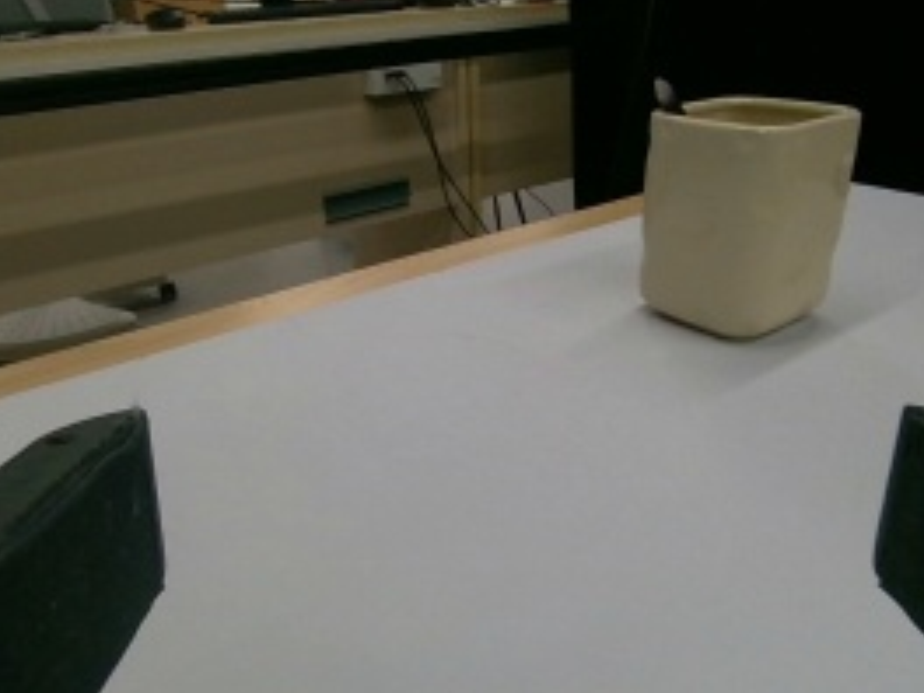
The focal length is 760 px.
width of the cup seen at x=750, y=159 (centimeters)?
My estimate is 9.5 cm.
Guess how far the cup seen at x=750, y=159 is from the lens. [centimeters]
The camera is 34.6 cm from the cup seen at x=750, y=159.
